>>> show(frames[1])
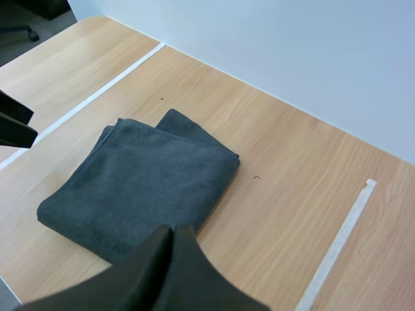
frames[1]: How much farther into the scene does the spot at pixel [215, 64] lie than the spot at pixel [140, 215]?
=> 164 millimeters
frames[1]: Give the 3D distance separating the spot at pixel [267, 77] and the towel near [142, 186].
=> 263 millimeters
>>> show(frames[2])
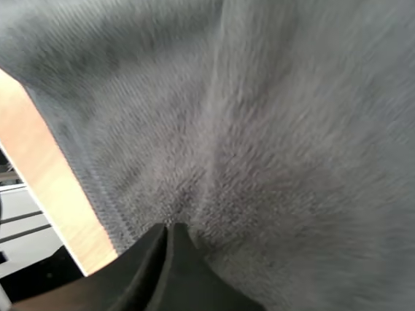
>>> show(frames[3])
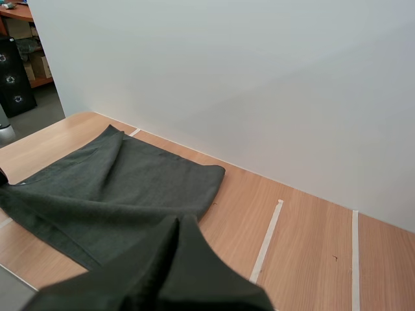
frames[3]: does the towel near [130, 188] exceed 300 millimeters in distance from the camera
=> yep
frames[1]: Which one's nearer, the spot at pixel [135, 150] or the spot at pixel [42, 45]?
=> the spot at pixel [135, 150]
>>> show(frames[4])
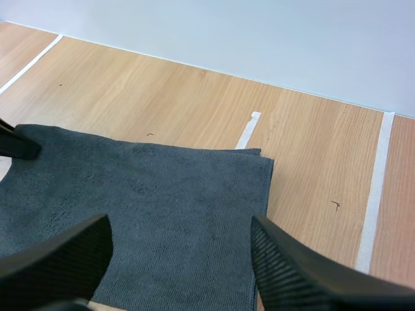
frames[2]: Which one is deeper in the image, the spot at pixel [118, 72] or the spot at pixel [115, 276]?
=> the spot at pixel [118, 72]
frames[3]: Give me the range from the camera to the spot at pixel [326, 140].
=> 518 millimeters
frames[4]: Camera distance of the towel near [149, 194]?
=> 302 millimeters
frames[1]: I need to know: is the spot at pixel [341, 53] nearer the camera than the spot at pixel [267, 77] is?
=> yep
